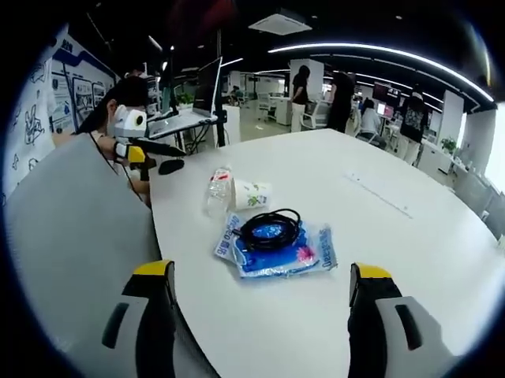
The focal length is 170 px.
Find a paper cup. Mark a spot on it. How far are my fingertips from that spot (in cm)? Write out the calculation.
Where the fingertips would meet: at (273, 260), depth ≈ 12.8 cm
Paper cup: at (249, 194), depth ≈ 34.2 cm
Ahead = object depth - fingertip depth = 34.2 - 12.8 = 21.4 cm
Right of the fingertips ≈ -3.2 cm
Down from the fingertips ≈ -5.1 cm
Total distance = √(ahead² + right² + down²) = √(21.4² + (-3.2)² + (-5.1)²) = 22.2 cm
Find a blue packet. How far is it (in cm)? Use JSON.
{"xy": [311, 253], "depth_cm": 26.2}
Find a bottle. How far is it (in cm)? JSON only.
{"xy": [218, 196], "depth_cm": 34.6}
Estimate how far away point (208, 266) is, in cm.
25.6
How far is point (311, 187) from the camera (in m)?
0.462
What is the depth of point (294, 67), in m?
4.194
